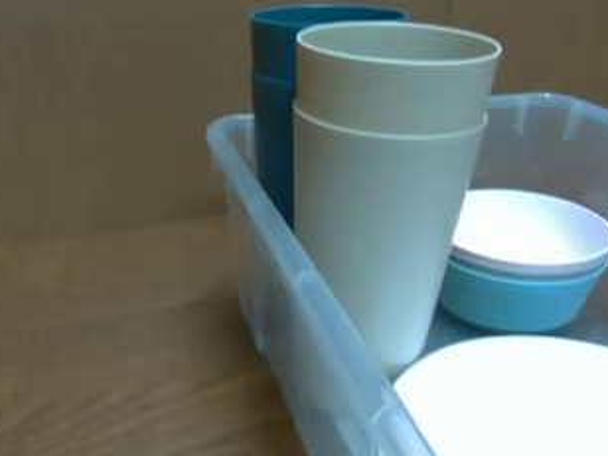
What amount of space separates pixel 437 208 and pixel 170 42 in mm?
346

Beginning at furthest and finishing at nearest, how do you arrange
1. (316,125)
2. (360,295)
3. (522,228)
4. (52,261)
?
1. (52,261)
2. (522,228)
3. (360,295)
4. (316,125)

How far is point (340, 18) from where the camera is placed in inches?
15.38

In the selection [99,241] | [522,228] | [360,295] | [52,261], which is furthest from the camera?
[99,241]

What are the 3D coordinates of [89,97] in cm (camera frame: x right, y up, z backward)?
(-18.8, 11.4, -55.4)

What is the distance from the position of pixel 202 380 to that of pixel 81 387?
0.08 m

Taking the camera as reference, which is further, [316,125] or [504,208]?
[504,208]

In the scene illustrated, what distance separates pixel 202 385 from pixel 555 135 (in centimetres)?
32.2

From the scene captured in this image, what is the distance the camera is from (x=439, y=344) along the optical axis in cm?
43.4

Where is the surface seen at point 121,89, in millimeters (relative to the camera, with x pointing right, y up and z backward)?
(-162, 121, -562)

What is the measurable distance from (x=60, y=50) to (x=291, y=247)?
350 mm

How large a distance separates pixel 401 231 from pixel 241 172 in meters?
0.11

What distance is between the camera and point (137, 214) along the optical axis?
610 mm

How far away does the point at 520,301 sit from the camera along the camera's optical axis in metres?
0.41

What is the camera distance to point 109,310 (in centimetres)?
47.1

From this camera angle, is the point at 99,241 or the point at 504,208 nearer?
the point at 504,208

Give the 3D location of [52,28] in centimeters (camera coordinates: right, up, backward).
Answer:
(-20.8, 16.4, -52.3)

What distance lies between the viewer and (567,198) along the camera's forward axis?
50.8 cm

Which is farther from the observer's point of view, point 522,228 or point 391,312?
point 522,228

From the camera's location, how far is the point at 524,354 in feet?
1.20

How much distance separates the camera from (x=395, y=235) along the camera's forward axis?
1.003 feet

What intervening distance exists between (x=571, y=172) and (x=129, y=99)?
1.204 ft

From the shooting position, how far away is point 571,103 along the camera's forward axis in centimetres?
49.9
